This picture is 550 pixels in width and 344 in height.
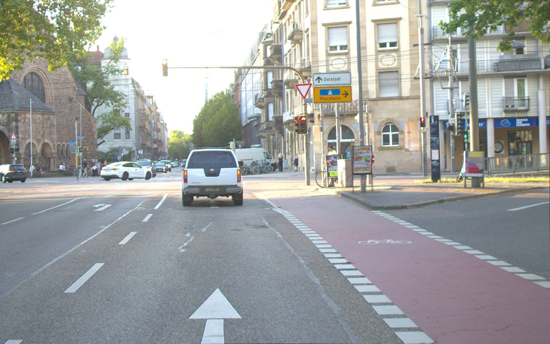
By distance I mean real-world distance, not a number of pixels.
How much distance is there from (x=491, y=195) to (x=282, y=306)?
67.3 ft

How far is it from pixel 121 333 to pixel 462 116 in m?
55.5

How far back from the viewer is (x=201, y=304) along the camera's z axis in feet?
32.3

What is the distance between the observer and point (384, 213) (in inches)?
902

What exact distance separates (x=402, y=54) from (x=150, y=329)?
6734 cm

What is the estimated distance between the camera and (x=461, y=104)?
72.3 metres

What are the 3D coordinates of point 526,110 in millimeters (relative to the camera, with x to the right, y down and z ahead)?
(18414, -4197, 71415)

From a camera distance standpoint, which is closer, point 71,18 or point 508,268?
point 508,268

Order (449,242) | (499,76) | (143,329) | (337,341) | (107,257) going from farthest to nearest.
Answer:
(499,76) > (449,242) > (107,257) > (143,329) > (337,341)

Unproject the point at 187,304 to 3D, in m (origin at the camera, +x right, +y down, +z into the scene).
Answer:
(-0.86, 1.35, 9.83)

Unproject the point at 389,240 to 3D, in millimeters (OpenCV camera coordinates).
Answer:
(1946, 1199, 16416)

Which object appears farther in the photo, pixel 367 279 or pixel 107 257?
pixel 107 257

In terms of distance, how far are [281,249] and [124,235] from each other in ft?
14.1

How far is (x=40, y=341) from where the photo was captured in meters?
7.84

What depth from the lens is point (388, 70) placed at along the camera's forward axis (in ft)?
245

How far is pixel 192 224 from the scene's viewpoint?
20540mm

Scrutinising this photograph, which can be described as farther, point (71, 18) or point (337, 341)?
point (71, 18)

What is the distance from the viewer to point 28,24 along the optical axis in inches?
1873

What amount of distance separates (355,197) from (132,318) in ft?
68.3

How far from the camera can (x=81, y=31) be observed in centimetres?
4336

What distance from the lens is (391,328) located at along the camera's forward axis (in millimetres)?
8424

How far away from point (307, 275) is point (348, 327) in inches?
136

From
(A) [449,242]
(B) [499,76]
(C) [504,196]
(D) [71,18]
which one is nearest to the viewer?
(A) [449,242]
